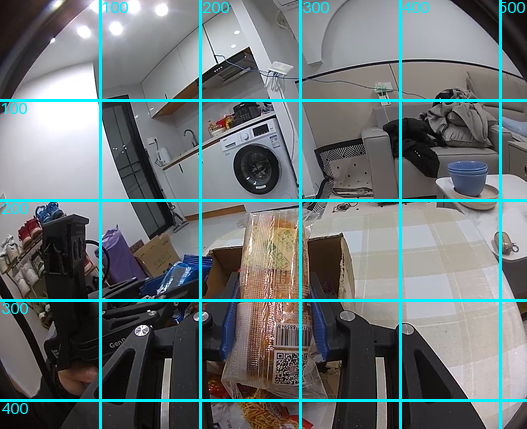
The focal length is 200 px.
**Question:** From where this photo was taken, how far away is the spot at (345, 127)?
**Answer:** ~2.591 metres

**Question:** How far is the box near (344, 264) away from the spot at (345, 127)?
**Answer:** ~2.992 metres

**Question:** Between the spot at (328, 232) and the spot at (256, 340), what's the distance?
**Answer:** ~0.471 metres

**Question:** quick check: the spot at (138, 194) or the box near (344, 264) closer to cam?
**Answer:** The box near (344, 264)

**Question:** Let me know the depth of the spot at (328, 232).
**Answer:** ~0.533 metres

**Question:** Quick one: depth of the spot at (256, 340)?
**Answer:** ~0.092 metres

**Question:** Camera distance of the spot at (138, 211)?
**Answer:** ~2.814 metres

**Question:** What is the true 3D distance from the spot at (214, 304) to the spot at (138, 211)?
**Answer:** ~3.512 metres

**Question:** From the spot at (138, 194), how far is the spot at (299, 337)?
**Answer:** ~3.585 metres

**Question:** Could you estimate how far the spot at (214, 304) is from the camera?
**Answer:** ~0.088 metres

